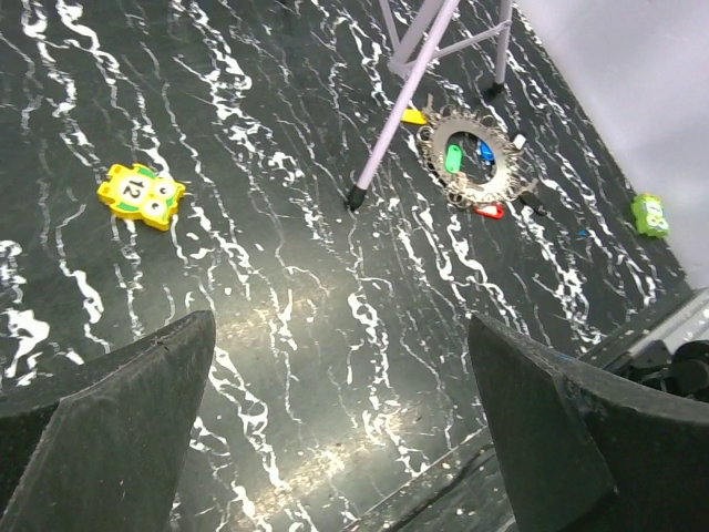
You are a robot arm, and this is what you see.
Query: Left or right of the gripper: the yellow spotted block @ 136,193?
Result: left
Query: would 0.1m of forward travel leave the gripper short of the yellow spotted block @ 136,193
Return a boolean.
Result: True
